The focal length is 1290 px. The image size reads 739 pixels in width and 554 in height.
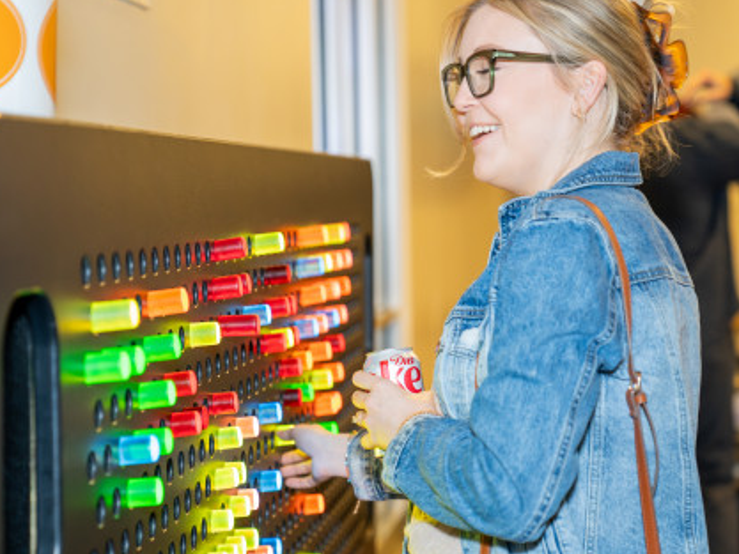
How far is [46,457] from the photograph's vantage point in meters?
0.91

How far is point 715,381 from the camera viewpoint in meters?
3.70

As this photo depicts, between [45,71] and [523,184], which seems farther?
[523,184]

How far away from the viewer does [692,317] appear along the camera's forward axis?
152 centimetres

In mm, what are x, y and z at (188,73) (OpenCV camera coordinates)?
(-280, -316, 2007)

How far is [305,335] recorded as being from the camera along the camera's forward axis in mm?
1627

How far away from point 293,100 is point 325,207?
3.33 ft

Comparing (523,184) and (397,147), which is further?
(397,147)

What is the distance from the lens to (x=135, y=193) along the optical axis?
105 cm

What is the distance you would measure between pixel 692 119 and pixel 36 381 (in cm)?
309

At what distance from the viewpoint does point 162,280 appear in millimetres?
1129

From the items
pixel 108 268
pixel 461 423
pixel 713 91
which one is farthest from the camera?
pixel 713 91

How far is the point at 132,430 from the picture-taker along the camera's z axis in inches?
41.6

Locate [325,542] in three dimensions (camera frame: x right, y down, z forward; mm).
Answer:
(-61, 364, 1768)

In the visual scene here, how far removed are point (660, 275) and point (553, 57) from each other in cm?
28

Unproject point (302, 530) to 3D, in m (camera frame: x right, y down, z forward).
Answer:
(-0.09, 0.32, 1.65)

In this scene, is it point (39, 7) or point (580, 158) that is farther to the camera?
point (580, 158)

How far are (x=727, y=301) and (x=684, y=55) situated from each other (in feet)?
6.65

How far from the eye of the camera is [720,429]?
3759 millimetres

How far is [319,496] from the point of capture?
1687mm

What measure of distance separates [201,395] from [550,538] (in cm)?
42

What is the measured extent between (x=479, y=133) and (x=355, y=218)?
16.7 inches

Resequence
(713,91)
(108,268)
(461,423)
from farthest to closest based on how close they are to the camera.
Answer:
(713,91) → (461,423) → (108,268)
